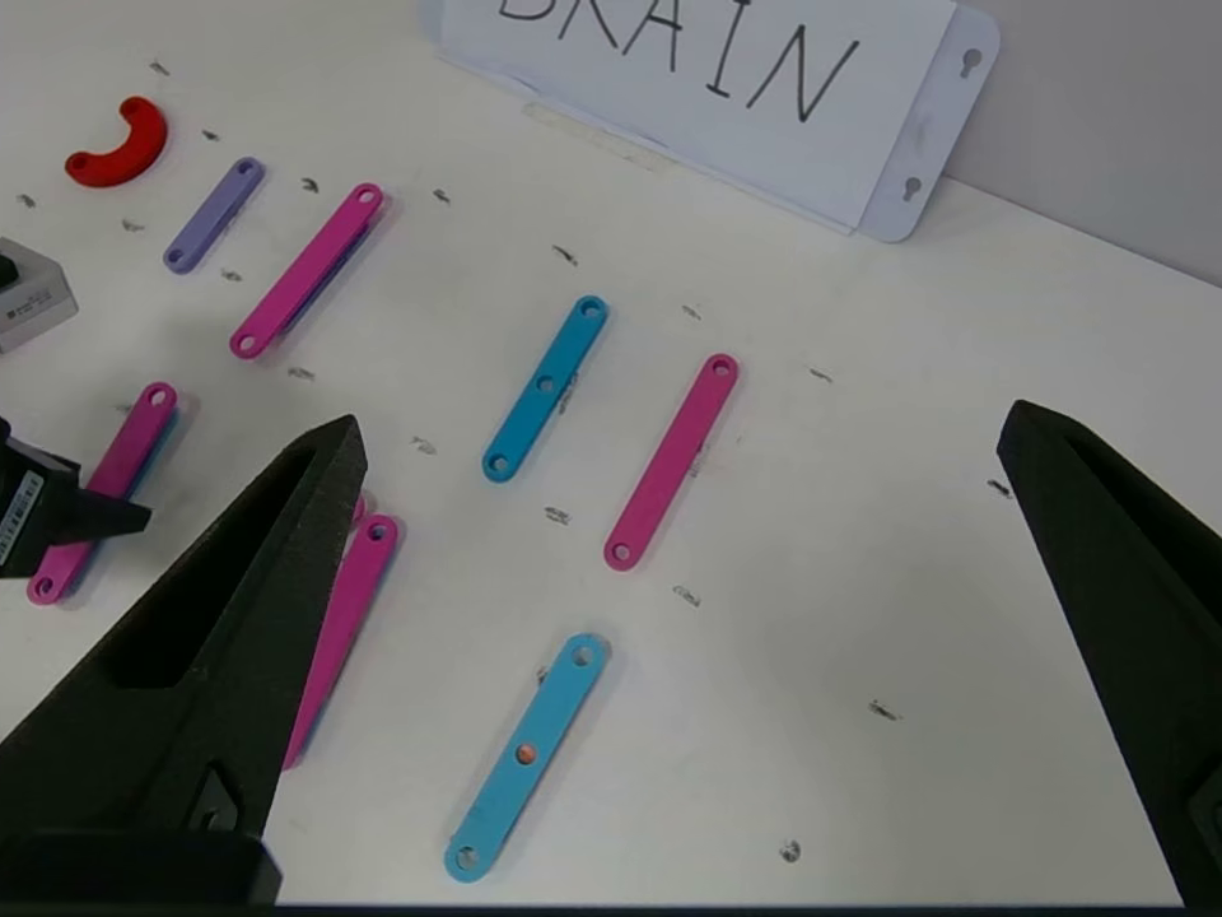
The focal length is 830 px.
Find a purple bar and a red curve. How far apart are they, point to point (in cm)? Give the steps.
Purple bar: at (215, 215), depth ~ 50.0 cm
Red curve: at (147, 147), depth ~ 52.4 cm
Difference in the image plane ~ 7.6 cm
Depth difference = 52.4 - 50.0 = 2.4 cm
Distance = sqrt(difference in the image plane**2 + depth difference**2) = sqrt(7.6**2 + 2.4**2) = 8.0 cm
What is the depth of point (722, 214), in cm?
48.3
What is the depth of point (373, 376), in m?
0.461
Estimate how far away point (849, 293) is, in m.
0.458
